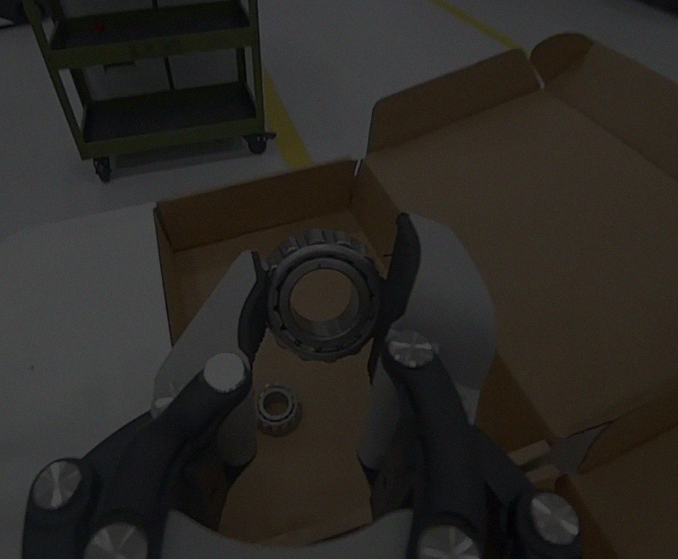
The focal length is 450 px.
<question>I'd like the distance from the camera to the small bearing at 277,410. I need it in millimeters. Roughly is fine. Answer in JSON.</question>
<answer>{"result_mm": 344}</answer>
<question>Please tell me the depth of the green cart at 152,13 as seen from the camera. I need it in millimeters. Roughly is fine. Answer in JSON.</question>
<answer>{"result_mm": 1364}</answer>
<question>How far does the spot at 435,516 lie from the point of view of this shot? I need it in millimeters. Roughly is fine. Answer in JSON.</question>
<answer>{"result_mm": 64}</answer>
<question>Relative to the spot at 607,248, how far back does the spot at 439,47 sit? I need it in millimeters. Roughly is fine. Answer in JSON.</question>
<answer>{"result_mm": 1956}</answer>
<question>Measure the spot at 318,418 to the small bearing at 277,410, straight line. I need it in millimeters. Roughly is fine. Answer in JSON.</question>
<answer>{"result_mm": 32}</answer>
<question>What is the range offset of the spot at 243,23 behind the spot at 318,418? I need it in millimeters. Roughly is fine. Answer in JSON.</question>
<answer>{"result_mm": 933}</answer>
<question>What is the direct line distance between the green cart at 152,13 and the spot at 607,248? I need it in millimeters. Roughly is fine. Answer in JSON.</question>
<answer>{"result_mm": 1574}</answer>
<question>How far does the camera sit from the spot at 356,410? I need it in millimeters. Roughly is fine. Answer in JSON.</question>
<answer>{"result_mm": 346}</answer>
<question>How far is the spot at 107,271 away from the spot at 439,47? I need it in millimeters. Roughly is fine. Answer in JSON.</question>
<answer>{"result_mm": 2339}</answer>
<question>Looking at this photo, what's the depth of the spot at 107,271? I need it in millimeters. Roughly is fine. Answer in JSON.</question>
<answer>{"result_mm": 442}</answer>
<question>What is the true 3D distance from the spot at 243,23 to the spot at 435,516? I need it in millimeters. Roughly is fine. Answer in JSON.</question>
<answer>{"result_mm": 1487}</answer>
